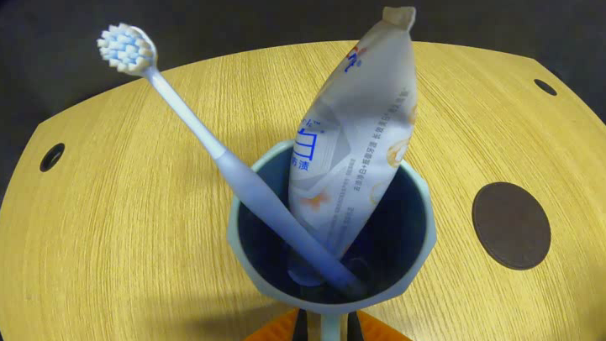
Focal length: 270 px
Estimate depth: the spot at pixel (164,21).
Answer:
28.6 cm.
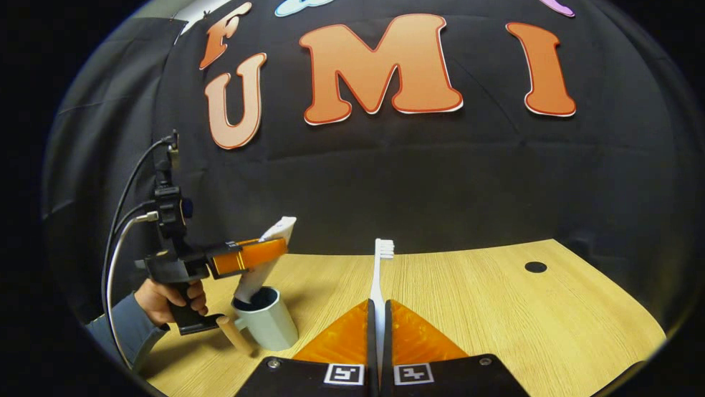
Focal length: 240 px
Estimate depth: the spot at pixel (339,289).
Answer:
41.4 cm.
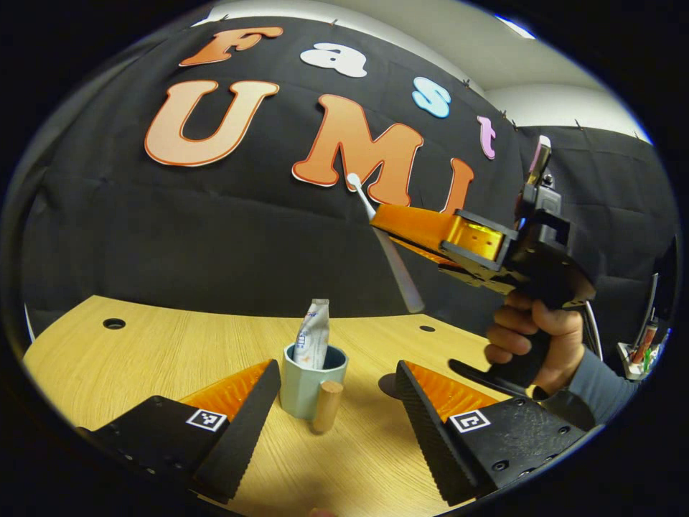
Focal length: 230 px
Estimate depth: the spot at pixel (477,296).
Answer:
101.5 cm.
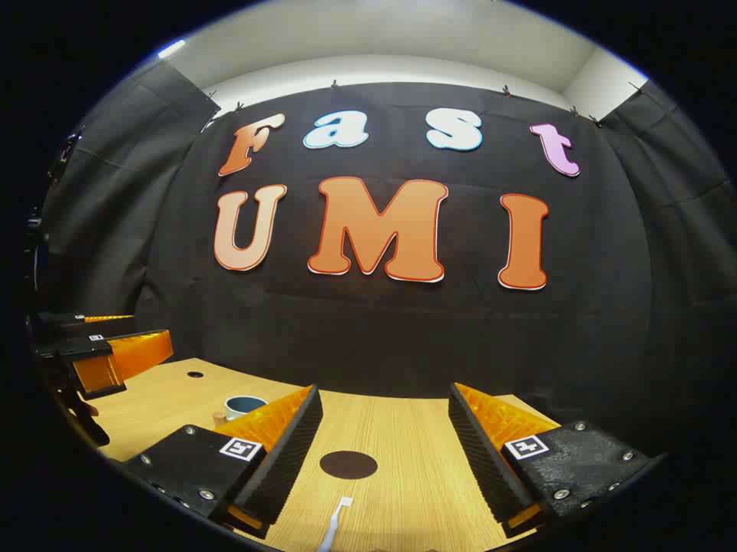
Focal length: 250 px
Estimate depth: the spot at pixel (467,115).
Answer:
61.6 cm.
